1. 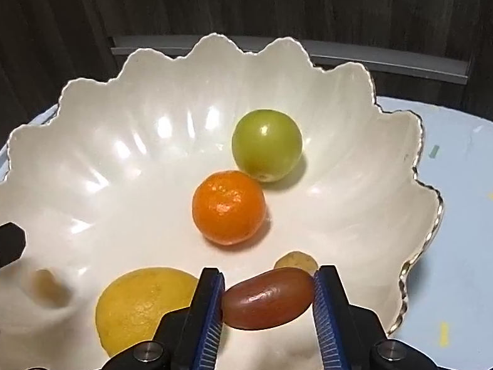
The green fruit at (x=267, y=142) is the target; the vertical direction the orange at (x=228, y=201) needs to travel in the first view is up.
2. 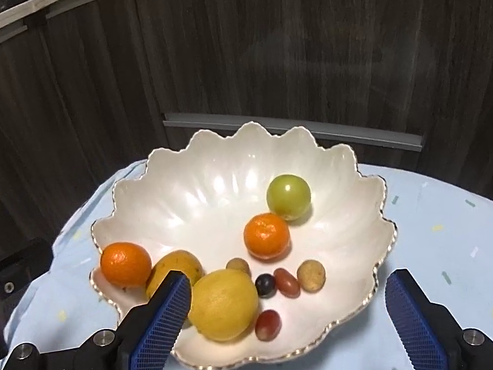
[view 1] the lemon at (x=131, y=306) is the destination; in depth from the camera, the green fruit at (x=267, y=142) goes closer
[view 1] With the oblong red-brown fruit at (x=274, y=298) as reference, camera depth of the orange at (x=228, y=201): farther.
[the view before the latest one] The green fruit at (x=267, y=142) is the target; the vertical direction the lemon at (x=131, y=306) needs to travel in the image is up.
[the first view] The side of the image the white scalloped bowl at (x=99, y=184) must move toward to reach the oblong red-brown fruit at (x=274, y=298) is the right.
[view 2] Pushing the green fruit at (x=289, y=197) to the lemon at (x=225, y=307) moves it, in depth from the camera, closer
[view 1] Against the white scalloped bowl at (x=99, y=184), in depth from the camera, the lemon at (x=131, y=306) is closer.
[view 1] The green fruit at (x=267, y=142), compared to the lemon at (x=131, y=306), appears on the right side in the image.
